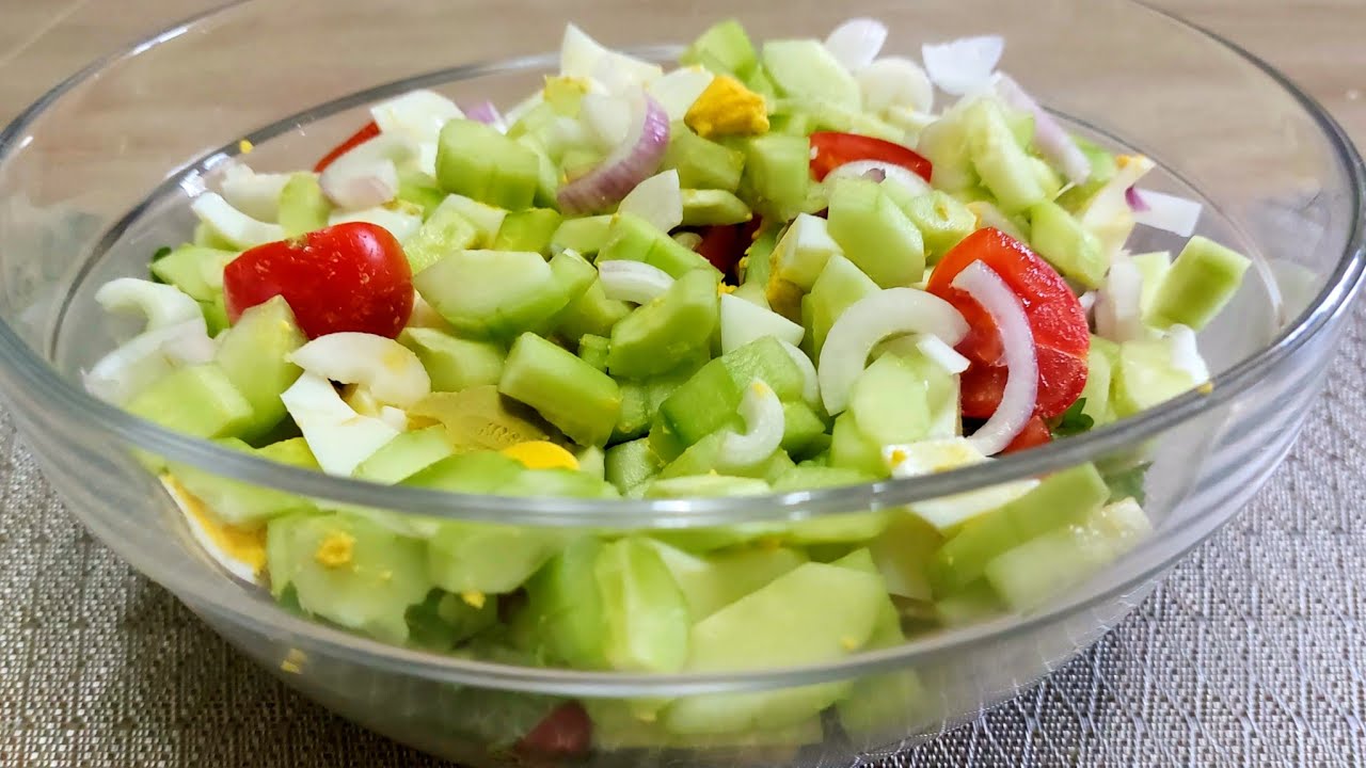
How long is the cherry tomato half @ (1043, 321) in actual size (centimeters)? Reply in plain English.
around 2.9 cm
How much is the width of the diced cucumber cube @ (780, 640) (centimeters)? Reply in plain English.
Around 1.6 cm, I'd say.
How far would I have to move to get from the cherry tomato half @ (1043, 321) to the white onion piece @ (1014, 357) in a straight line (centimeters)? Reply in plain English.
1.0 cm or so.
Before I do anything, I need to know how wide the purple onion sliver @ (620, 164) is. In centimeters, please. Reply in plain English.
I'd estimate 0.7 cm.
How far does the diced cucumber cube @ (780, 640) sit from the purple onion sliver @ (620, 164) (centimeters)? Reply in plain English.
~10.6 cm
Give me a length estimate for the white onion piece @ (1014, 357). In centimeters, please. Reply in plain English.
About 2.5 cm, I think.
